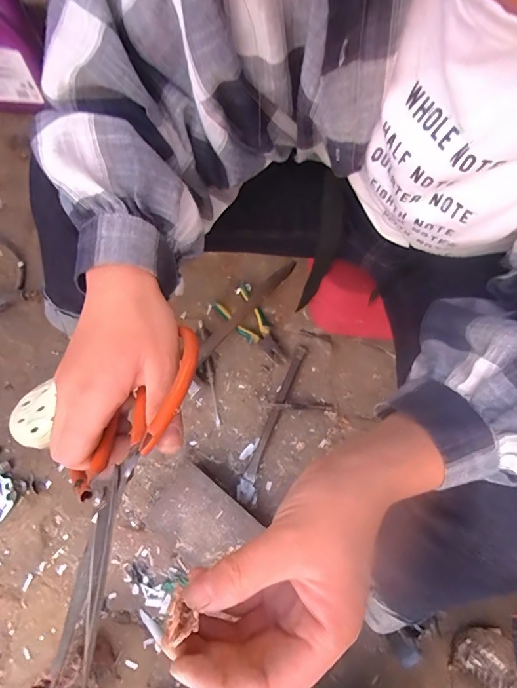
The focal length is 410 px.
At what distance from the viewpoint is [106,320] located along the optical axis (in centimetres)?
26.0

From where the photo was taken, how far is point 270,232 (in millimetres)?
494

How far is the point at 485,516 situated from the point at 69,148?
1.279 ft

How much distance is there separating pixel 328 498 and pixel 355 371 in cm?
60.8

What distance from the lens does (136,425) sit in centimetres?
24.1

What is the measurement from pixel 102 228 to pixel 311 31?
0.578ft

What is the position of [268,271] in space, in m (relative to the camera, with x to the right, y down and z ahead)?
(0.022, -0.156, 0.870)

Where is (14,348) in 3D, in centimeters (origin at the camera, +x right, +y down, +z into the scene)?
(-46.6, 0.8, 77.4)

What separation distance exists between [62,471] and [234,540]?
0.335m

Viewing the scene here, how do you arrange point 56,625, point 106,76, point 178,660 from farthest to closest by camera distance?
point 56,625
point 106,76
point 178,660

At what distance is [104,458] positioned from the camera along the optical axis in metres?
0.254

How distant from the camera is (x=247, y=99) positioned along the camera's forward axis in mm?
303

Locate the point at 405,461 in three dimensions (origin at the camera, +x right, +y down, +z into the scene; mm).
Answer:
(87, 70, 240)

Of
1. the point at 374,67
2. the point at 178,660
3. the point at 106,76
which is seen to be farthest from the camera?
the point at 106,76

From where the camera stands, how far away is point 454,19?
7.25 inches

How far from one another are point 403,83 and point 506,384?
19.6 centimetres

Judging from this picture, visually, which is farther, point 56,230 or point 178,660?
point 56,230

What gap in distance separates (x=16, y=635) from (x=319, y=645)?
2.252ft

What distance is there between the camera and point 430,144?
0.251 m

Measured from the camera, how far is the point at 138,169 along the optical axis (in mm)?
278

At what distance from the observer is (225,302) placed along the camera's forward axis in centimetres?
84.5

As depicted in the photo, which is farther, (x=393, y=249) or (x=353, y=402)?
(x=353, y=402)

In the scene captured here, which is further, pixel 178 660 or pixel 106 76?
pixel 106 76
